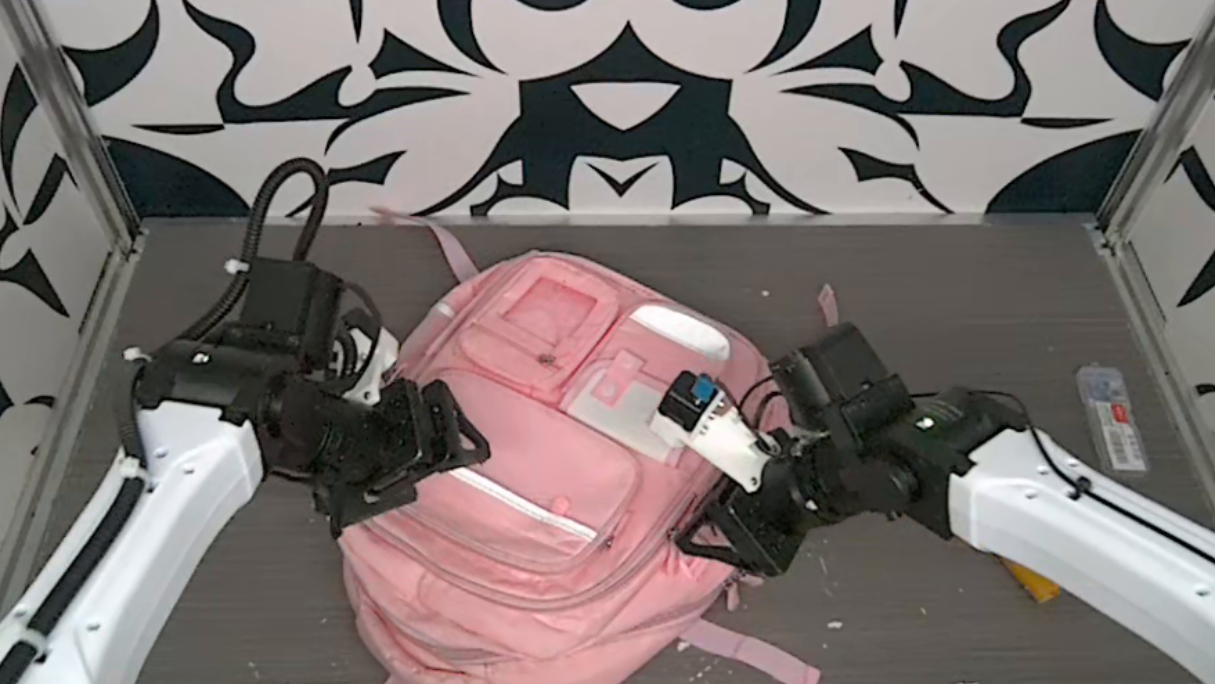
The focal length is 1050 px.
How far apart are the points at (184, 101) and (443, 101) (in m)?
0.287
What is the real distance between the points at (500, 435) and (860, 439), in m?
0.380
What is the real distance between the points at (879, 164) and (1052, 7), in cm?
24.4
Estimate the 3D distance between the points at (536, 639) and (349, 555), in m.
0.177
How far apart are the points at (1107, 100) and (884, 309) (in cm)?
33.1
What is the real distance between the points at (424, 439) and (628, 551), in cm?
22.5
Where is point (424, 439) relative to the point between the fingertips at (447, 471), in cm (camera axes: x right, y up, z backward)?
-0.4, 3.5, 9.5
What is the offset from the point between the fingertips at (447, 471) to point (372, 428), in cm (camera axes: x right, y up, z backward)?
-3.9, 4.3, 9.8
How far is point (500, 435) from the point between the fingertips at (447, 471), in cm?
13.1
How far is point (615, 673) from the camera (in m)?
0.870
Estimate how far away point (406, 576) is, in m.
0.862
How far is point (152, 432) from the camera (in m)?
0.548
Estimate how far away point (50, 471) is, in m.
1.087
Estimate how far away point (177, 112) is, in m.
1.164
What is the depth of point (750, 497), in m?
0.741
